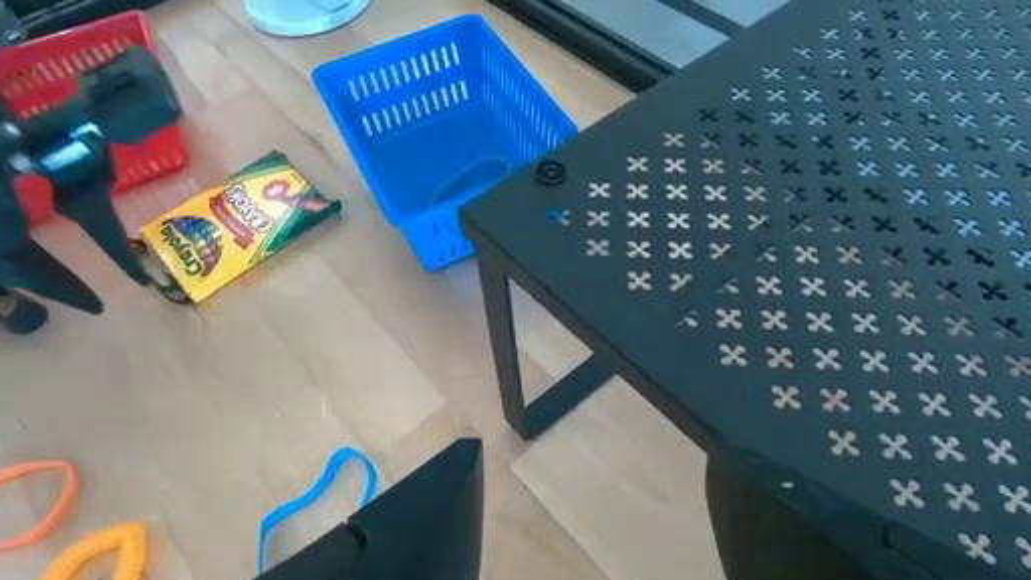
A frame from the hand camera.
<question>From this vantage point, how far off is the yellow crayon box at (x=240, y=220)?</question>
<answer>roughly 396 millimeters</answer>
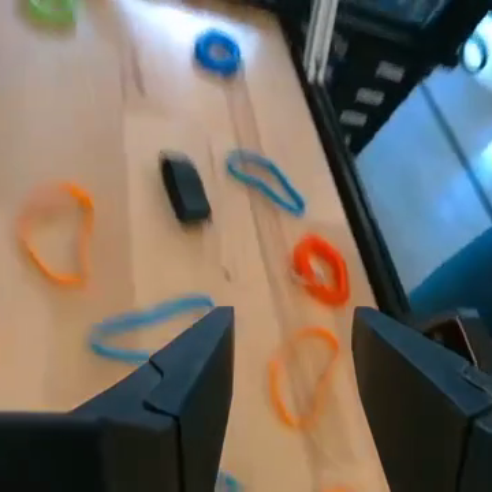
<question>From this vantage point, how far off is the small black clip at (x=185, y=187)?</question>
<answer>roughly 311 millimeters</answer>
